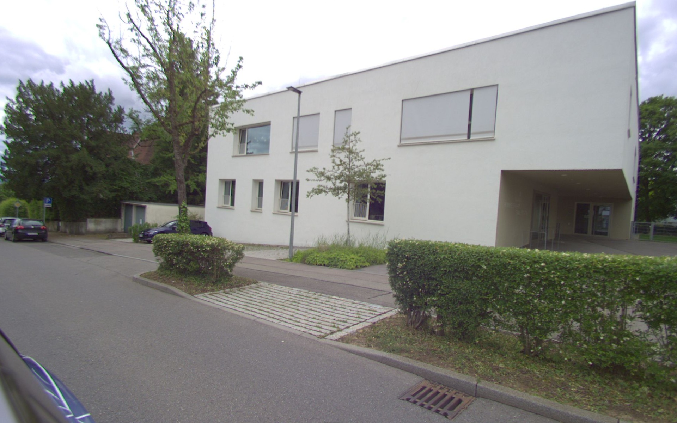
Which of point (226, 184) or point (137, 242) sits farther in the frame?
point (226, 184)

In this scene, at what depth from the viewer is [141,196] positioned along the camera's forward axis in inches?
1202

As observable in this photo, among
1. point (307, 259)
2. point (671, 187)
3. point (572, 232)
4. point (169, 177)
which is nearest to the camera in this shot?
point (307, 259)

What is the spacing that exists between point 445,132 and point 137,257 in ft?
42.3

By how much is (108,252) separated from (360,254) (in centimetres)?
1173

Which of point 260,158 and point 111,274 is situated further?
point 260,158

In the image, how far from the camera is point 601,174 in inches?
478

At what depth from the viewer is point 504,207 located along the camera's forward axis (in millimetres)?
12714

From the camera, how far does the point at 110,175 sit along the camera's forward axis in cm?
2878

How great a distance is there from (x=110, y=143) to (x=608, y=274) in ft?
107

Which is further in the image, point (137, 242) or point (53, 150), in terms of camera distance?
point (53, 150)

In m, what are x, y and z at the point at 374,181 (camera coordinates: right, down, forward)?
(1.55, -1.07, 13.17)

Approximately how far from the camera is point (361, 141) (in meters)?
16.2

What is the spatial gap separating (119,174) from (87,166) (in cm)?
381

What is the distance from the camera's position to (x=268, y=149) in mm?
20630

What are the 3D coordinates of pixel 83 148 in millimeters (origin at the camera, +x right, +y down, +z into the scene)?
(-20387, -4918, 28723)

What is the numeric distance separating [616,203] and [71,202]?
42059mm

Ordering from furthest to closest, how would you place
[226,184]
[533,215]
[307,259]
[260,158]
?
[226,184] > [260,158] > [533,215] > [307,259]

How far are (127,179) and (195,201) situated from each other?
6.13m

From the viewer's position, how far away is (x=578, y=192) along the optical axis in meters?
22.4

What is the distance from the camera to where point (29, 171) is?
25.7 meters

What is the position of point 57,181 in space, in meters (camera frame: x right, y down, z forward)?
(-20.77, -2.15, 26.53)

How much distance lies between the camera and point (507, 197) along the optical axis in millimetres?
12989
